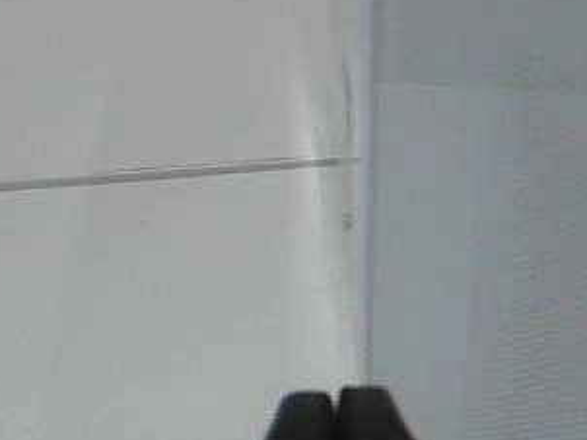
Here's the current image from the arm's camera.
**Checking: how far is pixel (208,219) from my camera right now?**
It's roughly 0.546 m from the lens.

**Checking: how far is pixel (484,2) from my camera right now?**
It's roughly 0.227 m from the lens.

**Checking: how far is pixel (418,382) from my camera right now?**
It's roughly 0.321 m from the lens.

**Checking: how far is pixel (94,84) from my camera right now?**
It's roughly 0.685 m from the lens.

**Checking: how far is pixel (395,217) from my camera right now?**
It's roughly 0.293 m from the lens.

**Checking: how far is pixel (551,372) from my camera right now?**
It's roughly 0.265 m from the lens.

